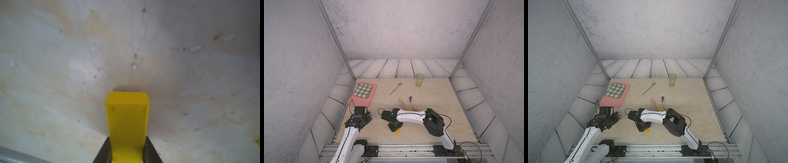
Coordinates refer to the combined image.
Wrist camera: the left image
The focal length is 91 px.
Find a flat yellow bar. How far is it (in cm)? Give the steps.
Position in the image: (127, 120)
Edge pixels: (108, 127), (146, 127)
Size in the image = 146 − 108 = 38 px
Real size ≈ 2.9 cm
Depth = focal length × real size ÷ size in the image = 91 × 2.9 ÷ 38 = 6.9 cm
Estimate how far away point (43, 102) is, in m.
0.077
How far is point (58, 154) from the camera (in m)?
0.109
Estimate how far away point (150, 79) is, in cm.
6.8
